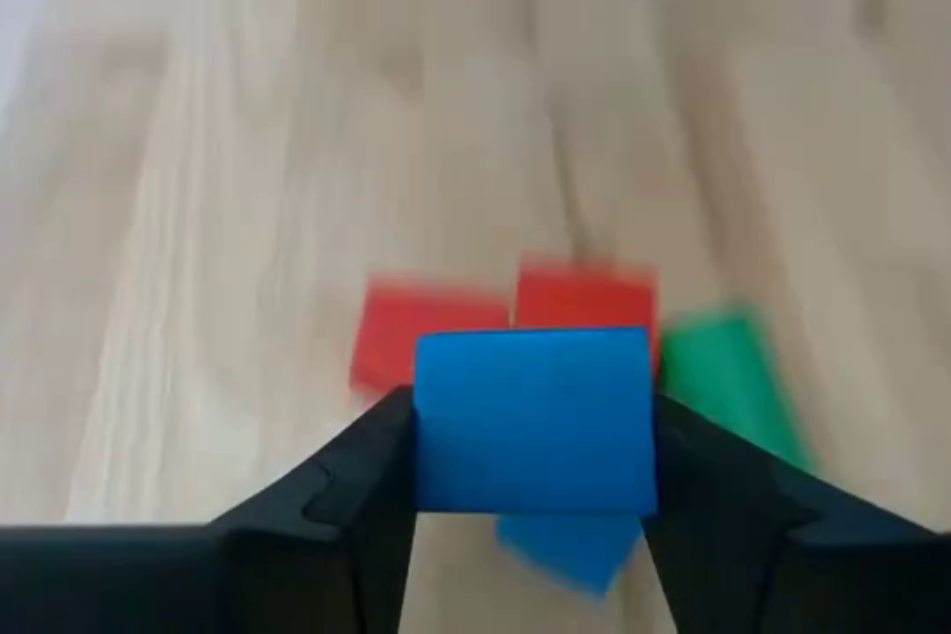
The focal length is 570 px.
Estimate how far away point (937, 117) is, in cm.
21.8
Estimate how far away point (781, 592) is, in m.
0.060
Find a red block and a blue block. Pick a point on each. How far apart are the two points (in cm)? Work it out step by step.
Red block: at (412, 309), depth ≈ 14.8 cm
Blue block: at (532, 397), depth ≈ 9.0 cm
Difference across the image ≈ 2.9 cm
Depth difference = 14.8 − 9.0 = 5.8 cm
Straight-line distance = √(difference across the image² + depth difference²) = √(2.9² + 5.8²) = 6.5 cm
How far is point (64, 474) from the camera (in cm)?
14.5
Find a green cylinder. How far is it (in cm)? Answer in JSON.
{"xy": [721, 379], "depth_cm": 14.0}
